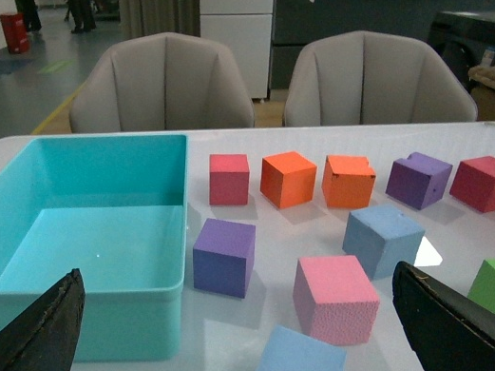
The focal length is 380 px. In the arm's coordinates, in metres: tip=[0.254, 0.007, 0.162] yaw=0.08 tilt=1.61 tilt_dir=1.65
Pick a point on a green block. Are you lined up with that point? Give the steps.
Green block: pixel (484, 289)
Spot straight below the gripper: below the picture
Gap right in the picture ≈ 0.294 m
Gap up in the picture ≈ 0.210 m
Picture right, in the arm's axes = (cos(yaw), sin(yaw)) = (cos(0.08), sin(0.08)) = (0.997, 0.080)
Picture up, in the arm's axes = (-sin(yaw), cos(yaw)) = (-0.080, 0.997)
Move = gap right × picture right + gap up × picture up = 0.294 × (0.997, 0.080) + 0.210 × (-0.080, 0.997) = (0.276, 0.233) m
New position = tip + move = (0.254, 0.007) + (0.276, 0.233) = (0.530, 0.240) m
Distance to move = √(0.276² + 0.233²) = 0.361 m
Lined up (within 0.02 m)? 0.361 ≥ 0.02, so no
